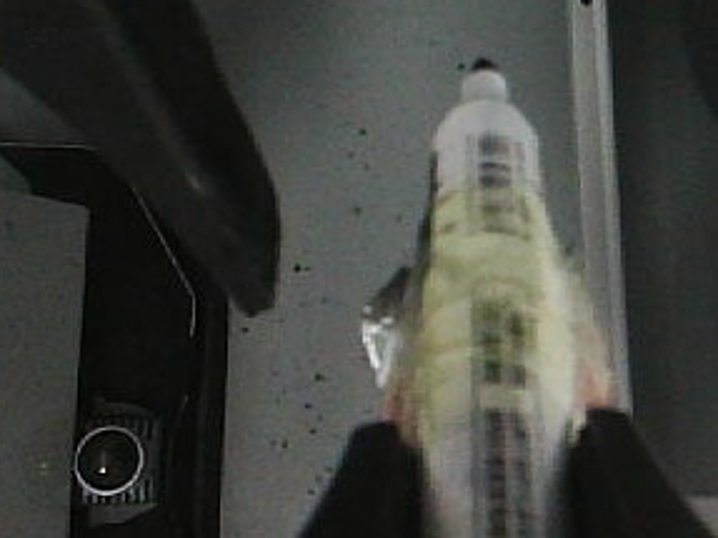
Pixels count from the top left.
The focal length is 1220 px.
Could you estimate how much farther point (148, 469) is from the camera than point (188, 88)? No need to be exact. Say it as you would aloud. Seventy-nine centimetres
Could you estimate how much farther point (311, 56) is from the camera than point (511, 141)? No need to be exact. Say it as you would aloud. One hundred two centimetres
Could you estimate how much farther point (216, 499) is from the camera than point (491, 321)? No need to be exact. Say it as you would aloud. Ninety-three centimetres
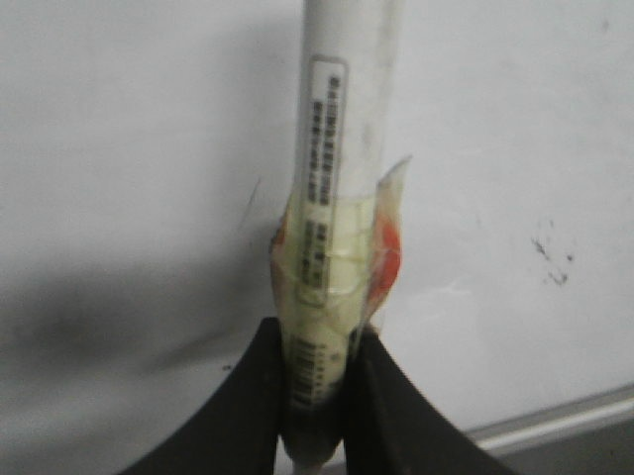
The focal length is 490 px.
Could you estimate how much farther point (540, 148) is from the camera than point (222, 36)? No need to be exact. Say it as you would aloud. Three centimetres
Could you estimate how much farther point (406, 126) is from the camera than point (286, 365)? No need to be exact. Say it as you would aloud. Four centimetres
